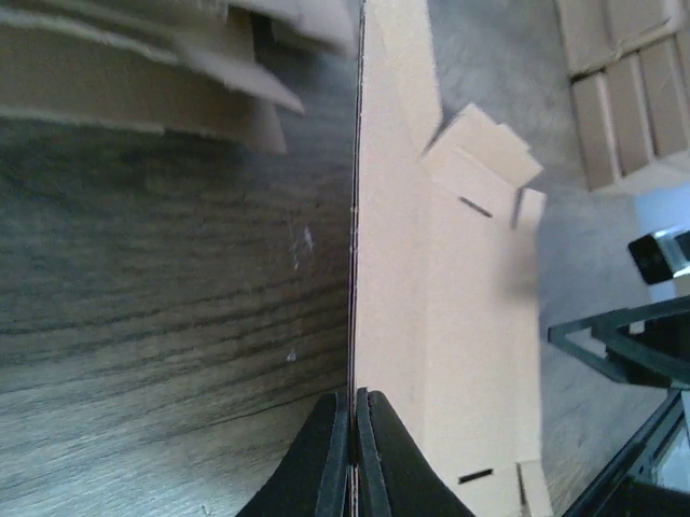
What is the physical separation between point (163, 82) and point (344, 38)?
0.385 feet

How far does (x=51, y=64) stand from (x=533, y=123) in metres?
0.42

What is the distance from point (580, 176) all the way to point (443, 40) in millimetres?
263

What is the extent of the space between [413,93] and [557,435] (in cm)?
33.5

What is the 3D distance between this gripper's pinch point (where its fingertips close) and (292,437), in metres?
0.13

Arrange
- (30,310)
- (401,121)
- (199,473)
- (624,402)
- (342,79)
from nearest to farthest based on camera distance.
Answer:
(30,310), (199,473), (401,121), (342,79), (624,402)

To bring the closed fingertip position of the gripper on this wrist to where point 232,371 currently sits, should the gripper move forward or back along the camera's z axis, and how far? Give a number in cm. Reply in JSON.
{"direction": "forward", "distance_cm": 9.9}

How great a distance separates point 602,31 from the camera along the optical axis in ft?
1.61

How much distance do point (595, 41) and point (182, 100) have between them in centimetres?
52.6

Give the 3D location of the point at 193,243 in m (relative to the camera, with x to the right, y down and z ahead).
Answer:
(-0.070, -0.008, 0.190)

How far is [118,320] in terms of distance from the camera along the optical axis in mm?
166

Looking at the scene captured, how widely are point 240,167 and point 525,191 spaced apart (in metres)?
0.26

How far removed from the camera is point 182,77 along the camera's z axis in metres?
0.17

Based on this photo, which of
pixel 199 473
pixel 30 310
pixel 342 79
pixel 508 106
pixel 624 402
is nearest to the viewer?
pixel 30 310

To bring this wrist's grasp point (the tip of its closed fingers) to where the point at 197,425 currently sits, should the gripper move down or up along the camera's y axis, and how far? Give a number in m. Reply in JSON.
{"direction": "down", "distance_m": 0.036}

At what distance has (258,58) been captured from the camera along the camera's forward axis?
226 millimetres

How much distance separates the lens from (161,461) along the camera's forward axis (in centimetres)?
16.9

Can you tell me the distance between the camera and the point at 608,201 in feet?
1.82

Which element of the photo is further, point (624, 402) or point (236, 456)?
point (624, 402)

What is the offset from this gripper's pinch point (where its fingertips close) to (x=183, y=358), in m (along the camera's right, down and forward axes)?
(-0.072, 0.007, 0.086)

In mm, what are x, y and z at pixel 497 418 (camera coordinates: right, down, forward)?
(114, 120, 323)

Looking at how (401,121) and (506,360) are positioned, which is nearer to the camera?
(401,121)

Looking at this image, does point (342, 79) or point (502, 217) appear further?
point (502, 217)

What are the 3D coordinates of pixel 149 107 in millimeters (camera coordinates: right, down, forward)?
(-74, -57, 155)

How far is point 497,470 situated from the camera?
1.030 ft

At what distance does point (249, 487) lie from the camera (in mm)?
192

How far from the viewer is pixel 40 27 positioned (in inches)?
5.66
